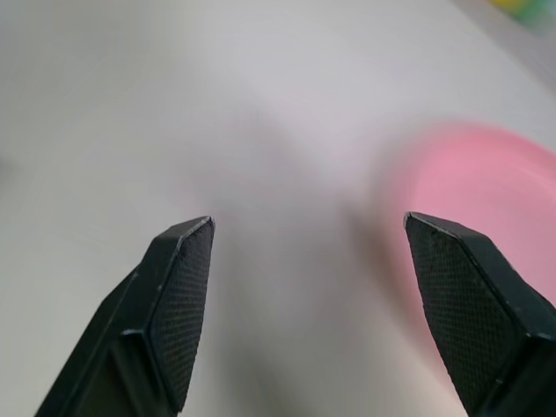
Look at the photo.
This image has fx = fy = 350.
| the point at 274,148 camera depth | 193 millimeters |
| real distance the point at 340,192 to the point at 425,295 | 108 millimeters |
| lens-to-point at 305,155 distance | 199 millimeters |
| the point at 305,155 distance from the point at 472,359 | 145 millimeters |
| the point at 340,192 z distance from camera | 194 millimeters |
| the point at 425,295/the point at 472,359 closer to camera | the point at 472,359 |
